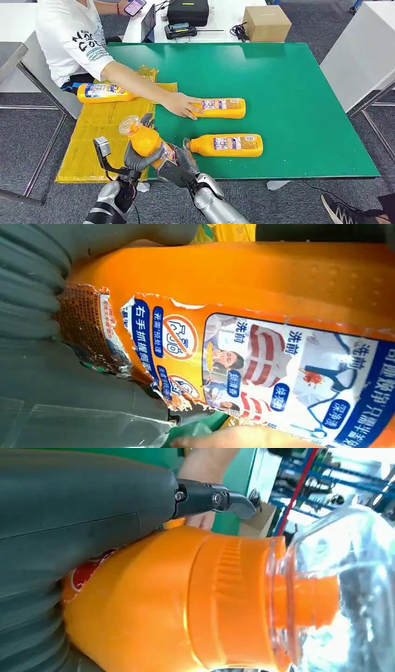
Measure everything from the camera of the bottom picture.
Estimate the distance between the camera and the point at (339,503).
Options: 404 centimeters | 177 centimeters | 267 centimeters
267 centimeters
